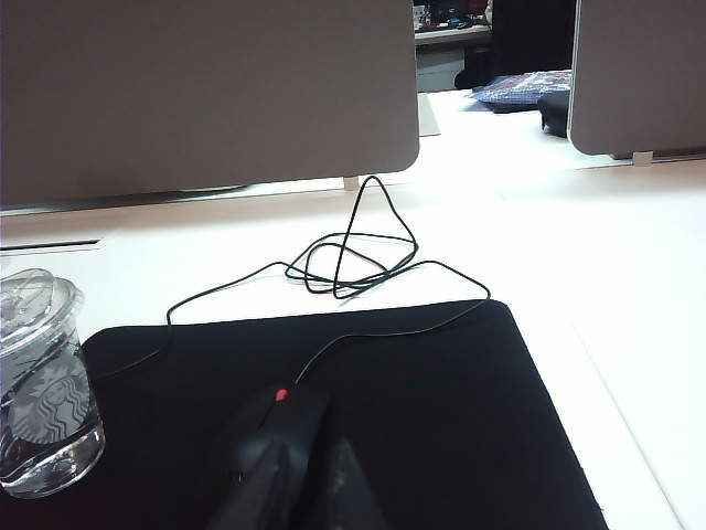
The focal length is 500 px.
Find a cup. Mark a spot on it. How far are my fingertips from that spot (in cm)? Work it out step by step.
Where the fingertips would meet: at (312, 458), depth: about 9.6 cm
Cup: at (52, 441), depth: about 28.0 cm
Forward = object depth - fingertip depth = 28.0 - 9.6 = 18.4 cm
Right of the fingertips: about -16.2 cm
Down from the fingertips: about 6.2 cm
Total distance = sqrt(forward^2 + right^2 + down^2) = sqrt(18.4^2 + (-16.2)^2 + 6.2^2) = 25.3 cm
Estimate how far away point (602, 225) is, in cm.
54.4
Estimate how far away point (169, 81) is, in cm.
67.3
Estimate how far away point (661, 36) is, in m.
0.621
